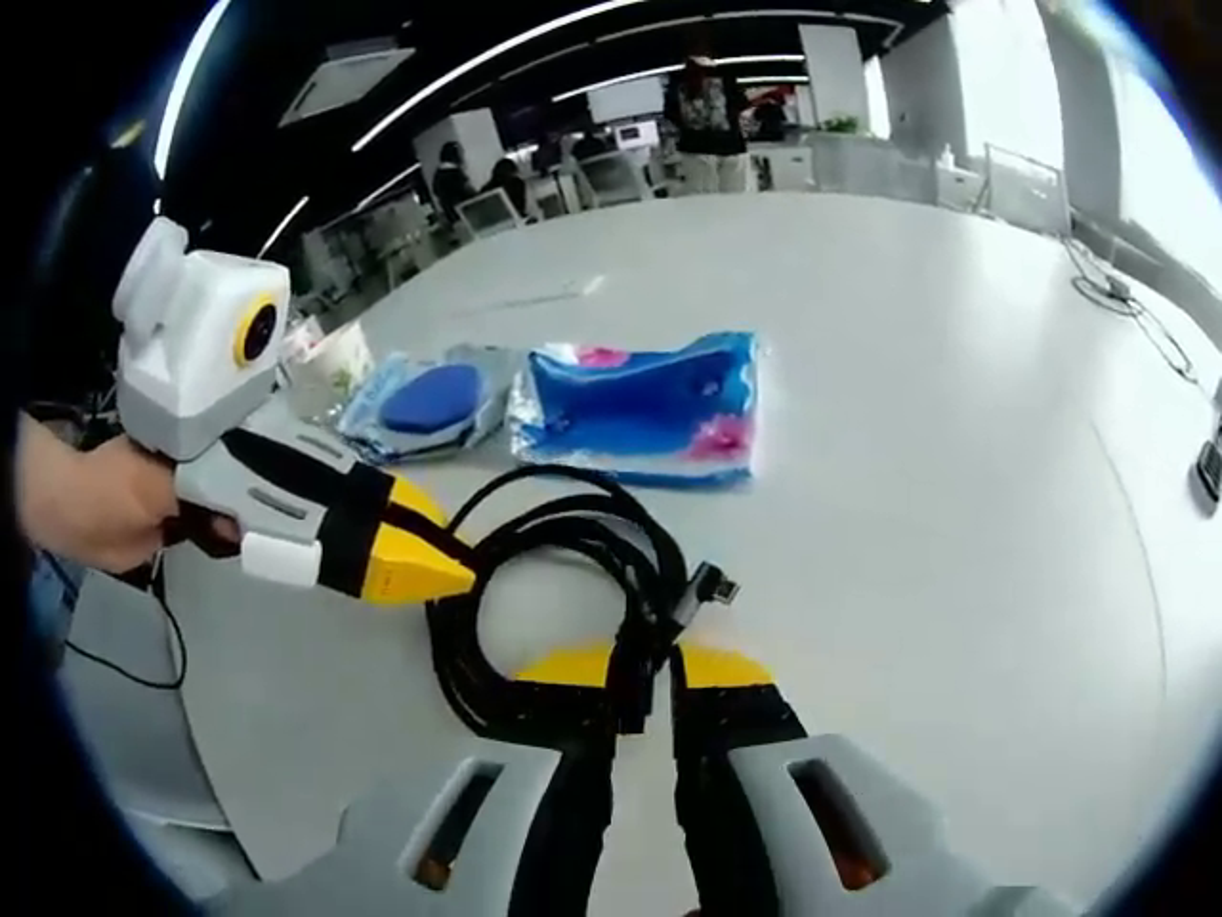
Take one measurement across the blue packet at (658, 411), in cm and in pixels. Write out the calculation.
Physical span ~ 13.1 cm
Opposite edges: (508, 418), (754, 407)
Span in the image = sqrt((754 - 508)**2 + (418 - 407)**2) = 246 px
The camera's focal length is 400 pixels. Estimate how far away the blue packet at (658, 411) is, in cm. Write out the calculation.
Distance = focal length * physical span / span in the image = 400 * 13.1 / 246 = 21.3 cm
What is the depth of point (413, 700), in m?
0.13
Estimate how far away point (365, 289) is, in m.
3.73
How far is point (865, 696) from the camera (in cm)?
10.3
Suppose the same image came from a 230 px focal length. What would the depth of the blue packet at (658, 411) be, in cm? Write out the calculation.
Distance = focal length * physical span / span in the image = 230 * 13.1 / 246 = 12.2 cm
